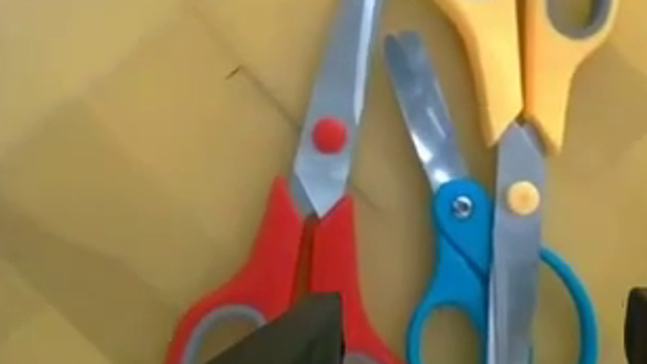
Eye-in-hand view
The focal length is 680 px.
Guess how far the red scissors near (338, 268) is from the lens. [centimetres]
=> It's about 19.3 centimetres away.
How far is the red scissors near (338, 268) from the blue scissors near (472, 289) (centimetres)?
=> It's about 4.0 centimetres.
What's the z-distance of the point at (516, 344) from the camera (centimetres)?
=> Looks like 19.0 centimetres.
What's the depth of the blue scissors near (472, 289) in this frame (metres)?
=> 0.195 metres.
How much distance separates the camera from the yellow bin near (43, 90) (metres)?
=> 0.204 metres.
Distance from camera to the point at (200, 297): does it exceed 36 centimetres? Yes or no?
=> no
